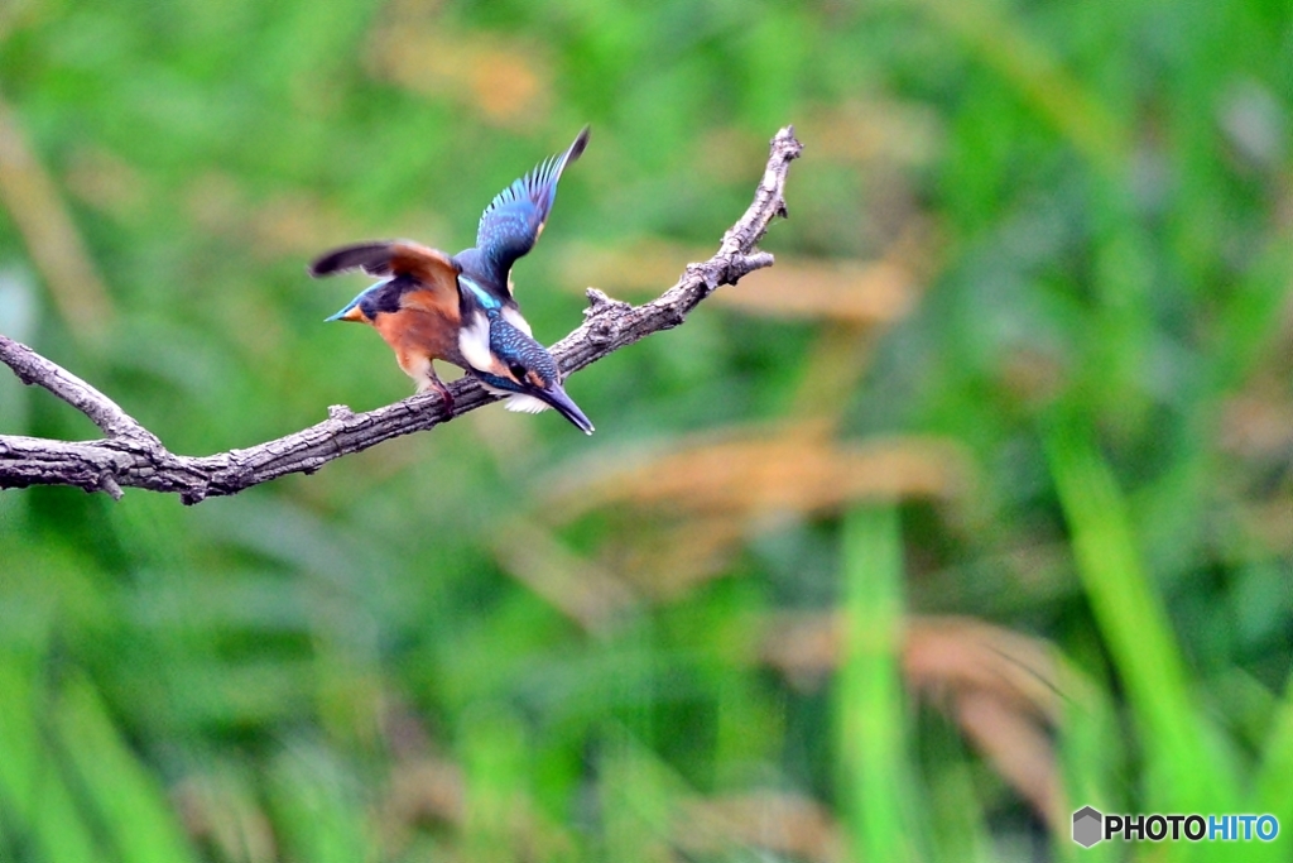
the perched kingfisher at (467,301) width (mm)	144
the green grass blade at (1137,633) depth value (mm)	1350
